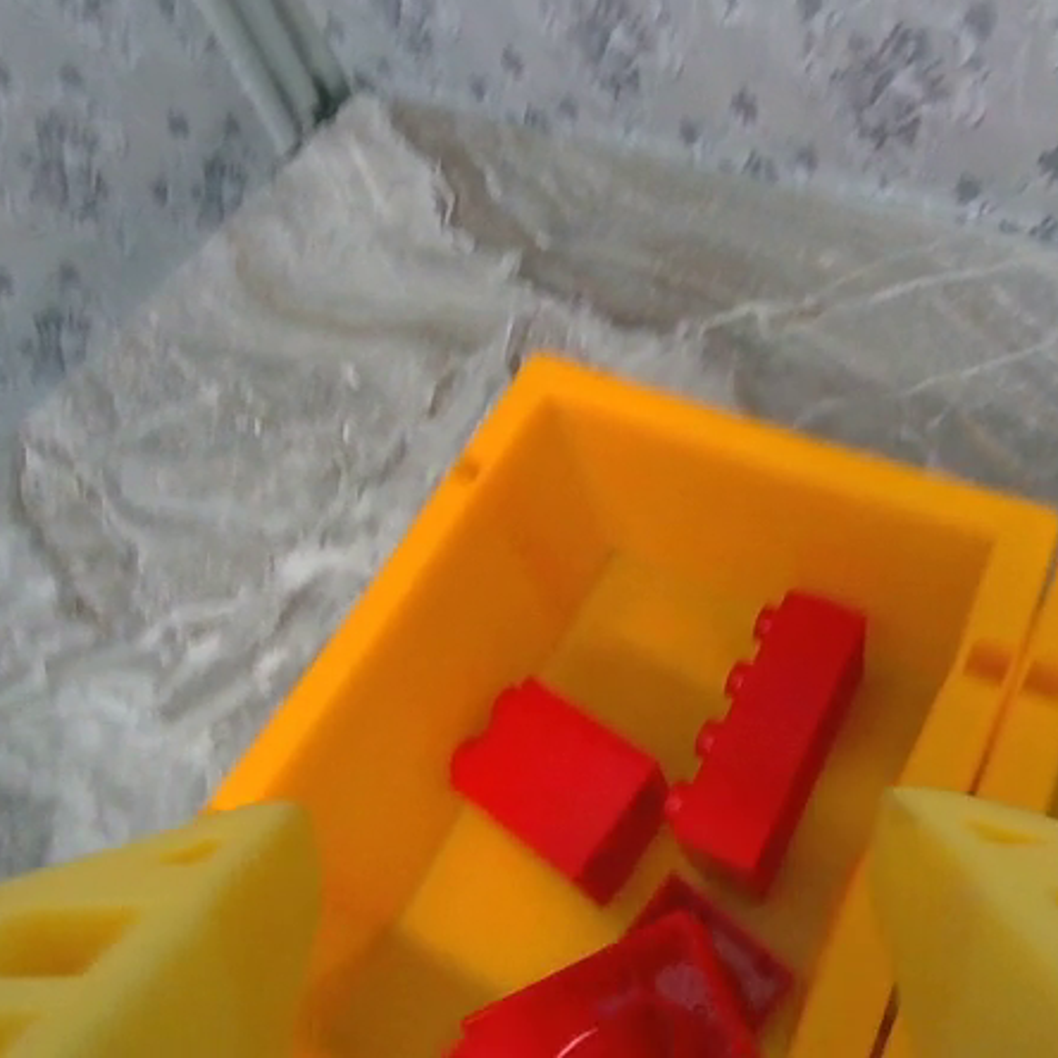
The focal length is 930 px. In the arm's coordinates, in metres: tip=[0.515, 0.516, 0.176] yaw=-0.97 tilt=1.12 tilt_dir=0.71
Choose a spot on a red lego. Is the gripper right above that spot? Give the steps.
Red lego: pixel (582, 794)
Going straight down, the gripper lands at: (707, 1005)
Error right in the image ≈ -0.024 m
Error up in the image ≈ 0.043 m
Image right, in the arm's axes = (cos(yaw), sin(yaw)) = (cos(-0.97), sin(-0.97)) = (0.565, -0.825)
Image up, in the arm's axes = (-sin(yaw), cos(yaw)) = (0.825, 0.565)
Move = error right × image right + error up × image up = -0.024 × (0.565, -0.825) + 0.043 × (0.825, 0.565) = (0.022, 0.044) m
Target = tip + move = (0.515, 0.516) + (0.022, 0.044) = (0.537, 0.560) m
Length of the move = √(0.022² + 0.044²) = 0.049 m
Lined up (within 0.02 m)? 0.049 ≥ 0.02, so no
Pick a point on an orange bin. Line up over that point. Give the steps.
Orange bin: pixel (613, 527)
Going straight down, the gripper lands at: (707, 1005)
Error right in the image ≈ -0.016 m
Error up in the image ≈ 0.118 m
Image right, in the arm's axes = (cos(yaw), sin(yaw)) = (cos(-0.97), sin(-0.97)) = (0.565, -0.825)
Image up, in the arm's axes = (-sin(yaw), cos(yaw)) = (0.825, 0.565)
Move = error right × image right + error up × image up = -0.016 × (0.565, -0.825) + 0.118 × (0.825, 0.565) = (0.088, 0.080) m
Target = tip + move = (0.515, 0.516) + (0.088, 0.080) = (0.603, 0.596) m
Length of the move = √(0.088² + 0.080²) = 0.119 m
Lined up to begin with (within 0.02 m)? 0.119 ≥ 0.02, so no
